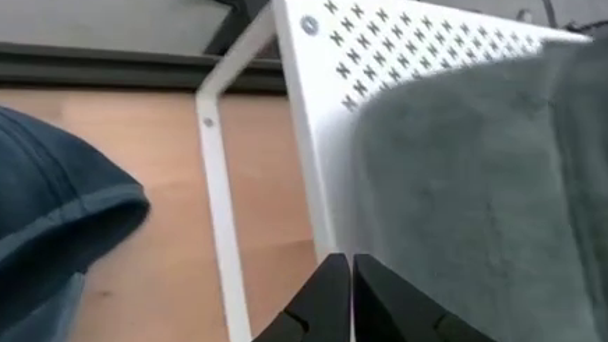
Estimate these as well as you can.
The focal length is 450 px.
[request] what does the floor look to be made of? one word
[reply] Wood
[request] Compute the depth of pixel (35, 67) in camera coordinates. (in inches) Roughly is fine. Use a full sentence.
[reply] The range from the camera to pixel (35, 67) is 10 inches.
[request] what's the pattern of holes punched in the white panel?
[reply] rows of small x-shaped cutouts
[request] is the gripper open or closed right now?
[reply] The gripper looks closed, with its black fingers together.
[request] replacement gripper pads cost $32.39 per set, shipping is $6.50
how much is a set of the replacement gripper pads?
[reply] $32.39 per set
